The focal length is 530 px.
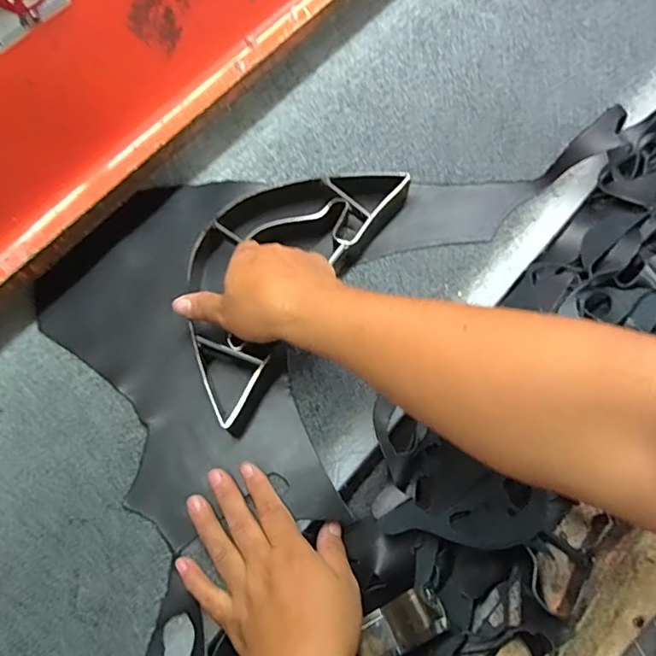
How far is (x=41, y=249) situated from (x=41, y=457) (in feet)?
0.556

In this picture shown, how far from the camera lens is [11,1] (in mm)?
306

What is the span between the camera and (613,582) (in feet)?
1.253

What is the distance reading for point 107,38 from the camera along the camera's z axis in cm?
39.4

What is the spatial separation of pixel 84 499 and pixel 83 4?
362mm

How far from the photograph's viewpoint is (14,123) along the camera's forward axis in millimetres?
381

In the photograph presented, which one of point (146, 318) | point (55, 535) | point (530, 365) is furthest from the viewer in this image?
point (146, 318)

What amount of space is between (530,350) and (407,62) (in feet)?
1.410

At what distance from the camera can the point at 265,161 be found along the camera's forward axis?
0.536 meters

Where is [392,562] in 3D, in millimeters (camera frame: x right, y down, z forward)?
(48, 175, 394)

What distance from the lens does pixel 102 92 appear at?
0.420 metres

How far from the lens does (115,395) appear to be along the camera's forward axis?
1.478 feet

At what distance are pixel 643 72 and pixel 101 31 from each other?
1.737 feet

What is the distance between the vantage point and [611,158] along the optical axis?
1.627ft

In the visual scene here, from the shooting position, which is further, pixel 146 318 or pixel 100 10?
pixel 146 318

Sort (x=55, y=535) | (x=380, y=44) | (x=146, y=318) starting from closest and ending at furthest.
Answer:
(x=55, y=535), (x=146, y=318), (x=380, y=44)

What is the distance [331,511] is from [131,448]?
6.78 inches

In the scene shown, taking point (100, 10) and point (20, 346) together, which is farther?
point (20, 346)

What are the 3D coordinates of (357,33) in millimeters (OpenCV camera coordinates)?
(33, -332, 595)

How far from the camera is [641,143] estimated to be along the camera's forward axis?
505 millimetres

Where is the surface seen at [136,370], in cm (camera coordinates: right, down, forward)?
(-16.6, 3.7, 45.7)

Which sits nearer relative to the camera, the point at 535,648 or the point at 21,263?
the point at 535,648

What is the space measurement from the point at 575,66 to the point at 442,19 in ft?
0.509
